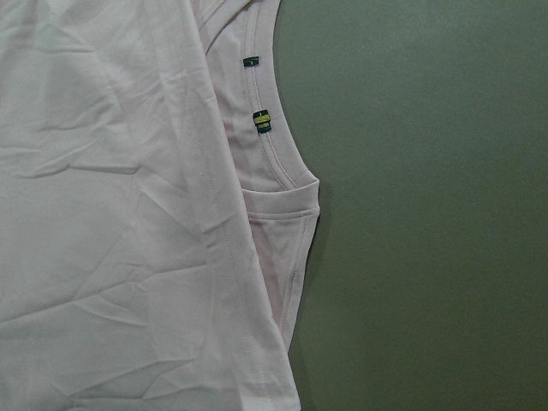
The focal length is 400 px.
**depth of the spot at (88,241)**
Around 334 mm.

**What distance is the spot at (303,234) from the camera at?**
Close to 284 mm.

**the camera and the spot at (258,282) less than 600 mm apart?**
Yes

